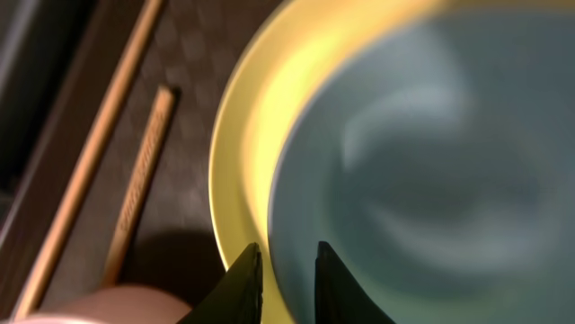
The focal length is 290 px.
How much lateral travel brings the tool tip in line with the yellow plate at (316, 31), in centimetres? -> The horizontal offset in the image from the tool tip to the yellow plate at (316, 31) is 1.3 centimetres to the right.
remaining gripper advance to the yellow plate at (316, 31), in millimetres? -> The forward offset of the yellow plate at (316, 31) from the gripper's fingertips along the gripper's pointing direction is 58 millimetres.
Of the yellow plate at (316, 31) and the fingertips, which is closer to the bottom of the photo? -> The fingertips are nearer the bottom of the photo than the yellow plate at (316, 31).
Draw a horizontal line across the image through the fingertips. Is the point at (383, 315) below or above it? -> In the image, the point at (383, 315) is below the fingertips.
